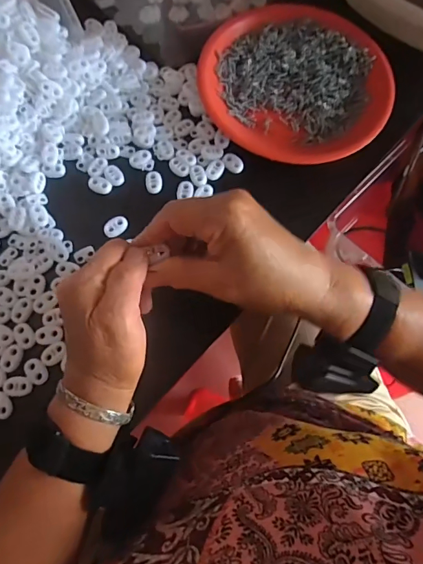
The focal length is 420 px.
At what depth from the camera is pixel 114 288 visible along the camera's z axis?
0.27 m

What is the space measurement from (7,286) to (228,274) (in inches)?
8.26

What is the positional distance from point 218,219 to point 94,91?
0.803 feet

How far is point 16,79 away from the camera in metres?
0.38

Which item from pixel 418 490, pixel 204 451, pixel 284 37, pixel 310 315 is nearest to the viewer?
pixel 418 490

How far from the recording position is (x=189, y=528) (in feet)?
0.85

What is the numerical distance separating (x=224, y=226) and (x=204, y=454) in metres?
0.21

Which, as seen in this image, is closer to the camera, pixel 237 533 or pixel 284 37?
pixel 237 533

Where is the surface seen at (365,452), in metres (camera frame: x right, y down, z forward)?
(0.091, 0.100, 0.255)

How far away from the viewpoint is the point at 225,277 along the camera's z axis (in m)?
0.27

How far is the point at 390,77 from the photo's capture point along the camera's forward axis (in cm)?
41.5

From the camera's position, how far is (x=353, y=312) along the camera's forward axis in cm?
29.3

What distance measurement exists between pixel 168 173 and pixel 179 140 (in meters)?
0.04

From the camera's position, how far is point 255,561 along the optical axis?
0.728ft

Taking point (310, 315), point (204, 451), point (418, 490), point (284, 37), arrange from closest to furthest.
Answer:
point (418, 490) → point (310, 315) → point (204, 451) → point (284, 37)

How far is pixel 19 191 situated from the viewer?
386 millimetres

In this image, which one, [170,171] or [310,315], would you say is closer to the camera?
[310,315]

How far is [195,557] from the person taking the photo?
0.774 ft

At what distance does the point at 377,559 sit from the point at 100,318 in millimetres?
187

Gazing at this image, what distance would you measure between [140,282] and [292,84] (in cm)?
29.0

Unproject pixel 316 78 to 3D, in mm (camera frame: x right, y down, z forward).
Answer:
(110, -213, 429)

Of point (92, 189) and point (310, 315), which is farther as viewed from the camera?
point (92, 189)

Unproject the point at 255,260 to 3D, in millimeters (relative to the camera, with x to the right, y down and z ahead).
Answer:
(28, -14, 265)
